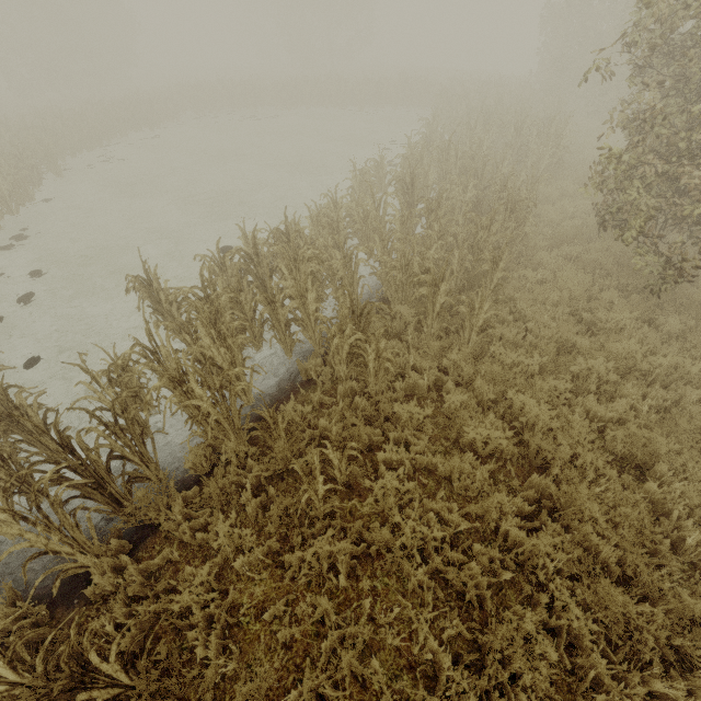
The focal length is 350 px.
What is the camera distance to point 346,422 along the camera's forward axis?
5156 mm

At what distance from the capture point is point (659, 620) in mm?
3361

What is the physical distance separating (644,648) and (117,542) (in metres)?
5.53

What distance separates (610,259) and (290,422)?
777 cm

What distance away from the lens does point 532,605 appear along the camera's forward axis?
12.2 ft

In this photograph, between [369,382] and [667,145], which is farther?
[667,145]

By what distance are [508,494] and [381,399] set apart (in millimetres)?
2146

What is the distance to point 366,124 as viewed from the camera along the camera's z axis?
23.0 m

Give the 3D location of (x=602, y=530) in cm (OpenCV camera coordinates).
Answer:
(289, 206, 402)

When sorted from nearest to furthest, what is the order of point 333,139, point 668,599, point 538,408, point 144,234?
1. point 668,599
2. point 538,408
3. point 144,234
4. point 333,139

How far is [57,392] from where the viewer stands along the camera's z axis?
6.90 m

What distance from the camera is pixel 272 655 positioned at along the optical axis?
11.6 ft

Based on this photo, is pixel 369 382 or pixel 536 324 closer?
pixel 369 382

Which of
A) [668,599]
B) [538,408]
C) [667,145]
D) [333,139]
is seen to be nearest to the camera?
[668,599]

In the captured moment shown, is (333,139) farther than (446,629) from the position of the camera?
Yes

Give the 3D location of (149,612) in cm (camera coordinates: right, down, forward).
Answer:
(-214, 279, 373)

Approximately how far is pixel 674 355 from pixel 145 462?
26.4 feet

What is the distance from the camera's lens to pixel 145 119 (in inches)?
945

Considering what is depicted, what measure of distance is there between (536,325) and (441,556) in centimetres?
442

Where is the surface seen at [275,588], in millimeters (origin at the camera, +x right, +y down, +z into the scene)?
(-847, 2690, 3957)

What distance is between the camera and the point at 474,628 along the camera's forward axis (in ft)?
11.8

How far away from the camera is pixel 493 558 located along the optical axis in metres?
3.98

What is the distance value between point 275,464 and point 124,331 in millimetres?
5946
